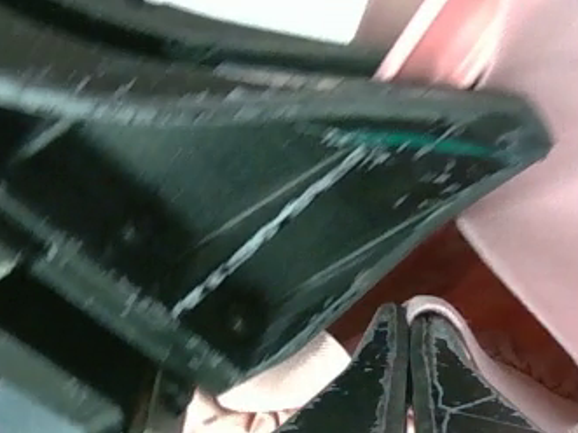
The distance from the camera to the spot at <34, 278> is 14.4 centimeters.
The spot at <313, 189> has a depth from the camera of 14.8 centimeters.
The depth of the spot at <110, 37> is 15.2 centimeters.
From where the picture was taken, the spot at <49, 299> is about 14.7 centimeters away.
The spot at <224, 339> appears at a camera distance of 15.6 centimeters.
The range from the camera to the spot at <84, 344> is 15.0 centimeters.
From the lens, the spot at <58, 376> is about 14.5 centimeters away.
